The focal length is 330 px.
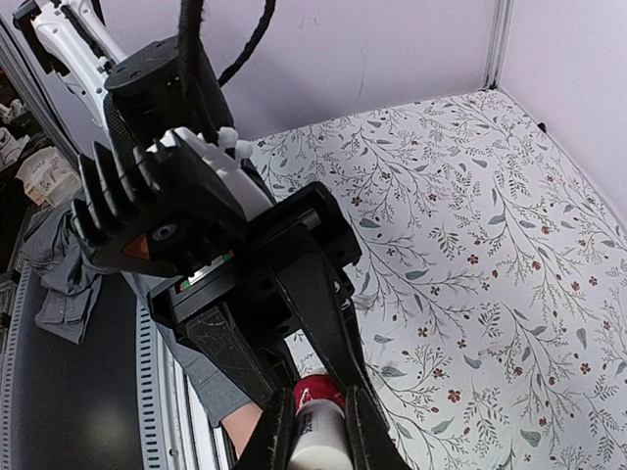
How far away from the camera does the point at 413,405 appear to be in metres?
0.352

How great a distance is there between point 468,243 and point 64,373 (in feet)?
2.279

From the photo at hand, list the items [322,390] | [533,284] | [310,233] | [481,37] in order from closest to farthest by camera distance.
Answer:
[322,390]
[310,233]
[533,284]
[481,37]

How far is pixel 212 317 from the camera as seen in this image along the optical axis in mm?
126

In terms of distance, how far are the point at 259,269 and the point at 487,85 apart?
0.866m

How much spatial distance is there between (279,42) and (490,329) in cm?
61.3

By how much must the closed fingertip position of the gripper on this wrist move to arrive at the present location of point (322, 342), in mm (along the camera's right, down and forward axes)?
(2, -12, 25)

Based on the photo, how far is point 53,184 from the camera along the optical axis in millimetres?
610

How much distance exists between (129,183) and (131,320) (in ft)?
1.641

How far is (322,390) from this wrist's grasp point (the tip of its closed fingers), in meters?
0.017

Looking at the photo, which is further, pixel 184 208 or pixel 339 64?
pixel 339 64

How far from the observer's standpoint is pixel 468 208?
0.502m

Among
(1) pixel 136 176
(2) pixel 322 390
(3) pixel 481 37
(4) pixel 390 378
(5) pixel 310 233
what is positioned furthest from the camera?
(3) pixel 481 37

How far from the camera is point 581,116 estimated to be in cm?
48.1

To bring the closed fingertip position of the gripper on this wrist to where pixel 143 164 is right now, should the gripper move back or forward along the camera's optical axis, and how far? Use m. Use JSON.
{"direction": "back", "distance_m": 0.032}

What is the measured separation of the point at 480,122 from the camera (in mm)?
620

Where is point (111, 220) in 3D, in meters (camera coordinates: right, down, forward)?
(-0.044, -0.003, 0.064)

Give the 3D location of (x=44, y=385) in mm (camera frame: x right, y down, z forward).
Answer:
(-475, 267, 411)

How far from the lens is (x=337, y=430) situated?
7.0 centimetres

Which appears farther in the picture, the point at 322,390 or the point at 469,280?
the point at 469,280

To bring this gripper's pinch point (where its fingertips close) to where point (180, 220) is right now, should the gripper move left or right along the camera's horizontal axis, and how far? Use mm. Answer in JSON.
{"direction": "left", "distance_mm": 35}

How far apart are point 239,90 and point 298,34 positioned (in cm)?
16.8

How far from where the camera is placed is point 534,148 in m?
0.561

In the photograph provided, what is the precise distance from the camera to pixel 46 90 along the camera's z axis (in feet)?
1.594

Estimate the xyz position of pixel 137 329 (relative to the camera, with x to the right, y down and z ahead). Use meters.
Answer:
(-0.275, 0.150, 0.456)

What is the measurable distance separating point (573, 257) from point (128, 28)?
2.822ft

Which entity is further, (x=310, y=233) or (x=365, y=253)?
(x=365, y=253)
